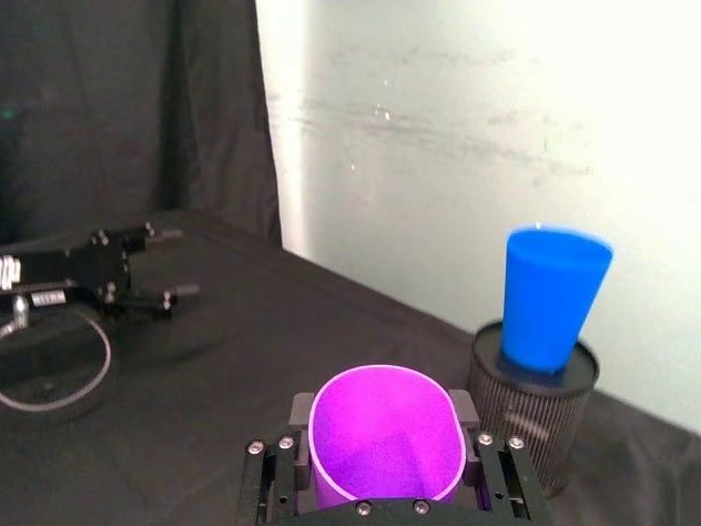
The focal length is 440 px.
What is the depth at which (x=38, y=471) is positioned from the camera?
318 mm

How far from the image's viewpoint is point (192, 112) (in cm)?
86.2

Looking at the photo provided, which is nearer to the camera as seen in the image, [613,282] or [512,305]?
[512,305]

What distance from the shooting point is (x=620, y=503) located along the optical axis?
0.31m

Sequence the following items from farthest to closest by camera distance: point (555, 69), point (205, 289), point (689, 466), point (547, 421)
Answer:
point (555, 69) → point (205, 289) → point (689, 466) → point (547, 421)

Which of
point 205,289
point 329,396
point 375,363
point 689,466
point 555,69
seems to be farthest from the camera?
point 555,69

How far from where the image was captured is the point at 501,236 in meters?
0.75

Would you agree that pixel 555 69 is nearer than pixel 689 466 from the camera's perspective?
No

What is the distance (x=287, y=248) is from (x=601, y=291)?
30.19 inches

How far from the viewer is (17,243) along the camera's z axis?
711 millimetres

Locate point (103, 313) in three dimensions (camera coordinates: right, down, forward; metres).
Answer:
(-0.201, 0.041, 0.352)

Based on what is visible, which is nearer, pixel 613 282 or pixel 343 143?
pixel 613 282

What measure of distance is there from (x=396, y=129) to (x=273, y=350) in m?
0.53

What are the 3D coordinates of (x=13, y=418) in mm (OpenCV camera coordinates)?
(-283, 131, 363)

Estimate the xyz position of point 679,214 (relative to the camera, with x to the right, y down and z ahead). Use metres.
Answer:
(0.434, -0.064, 0.572)

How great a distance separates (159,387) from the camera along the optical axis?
1.318ft

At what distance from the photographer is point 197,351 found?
455 mm

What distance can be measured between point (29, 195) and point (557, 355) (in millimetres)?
816

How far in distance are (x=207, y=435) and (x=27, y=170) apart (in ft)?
2.02

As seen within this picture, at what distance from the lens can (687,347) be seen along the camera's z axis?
0.61 meters

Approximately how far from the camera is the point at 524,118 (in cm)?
66.8

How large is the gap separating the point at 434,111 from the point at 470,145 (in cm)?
9.2

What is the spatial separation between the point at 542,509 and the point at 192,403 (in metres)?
0.34
